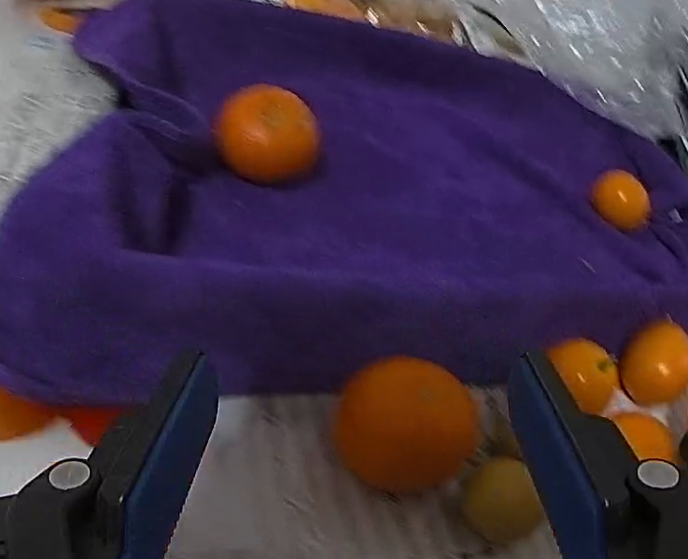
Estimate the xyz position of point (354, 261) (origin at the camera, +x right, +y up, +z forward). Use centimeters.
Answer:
(0.4, 0.7, 21.5)

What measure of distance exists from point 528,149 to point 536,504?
0.252 meters

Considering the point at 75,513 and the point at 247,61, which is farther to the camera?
the point at 247,61

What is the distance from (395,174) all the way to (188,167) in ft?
0.343

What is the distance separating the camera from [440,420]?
14.8 centimetres

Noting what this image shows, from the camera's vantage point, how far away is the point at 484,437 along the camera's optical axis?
183 mm

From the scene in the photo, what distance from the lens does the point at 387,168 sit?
270 millimetres

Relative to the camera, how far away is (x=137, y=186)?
17.3 centimetres

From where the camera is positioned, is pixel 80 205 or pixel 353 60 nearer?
pixel 80 205

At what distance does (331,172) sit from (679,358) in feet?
0.556

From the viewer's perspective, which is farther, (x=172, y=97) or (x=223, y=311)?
(x=172, y=97)

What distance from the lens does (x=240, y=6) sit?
0.283 m

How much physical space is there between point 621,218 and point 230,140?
0.210 m

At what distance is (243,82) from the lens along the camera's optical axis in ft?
0.921

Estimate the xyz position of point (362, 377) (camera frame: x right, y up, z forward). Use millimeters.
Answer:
(5, -27, 156)

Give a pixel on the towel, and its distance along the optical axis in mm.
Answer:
(373, 239), 228 mm

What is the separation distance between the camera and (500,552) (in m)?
0.153

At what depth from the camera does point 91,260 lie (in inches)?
5.31
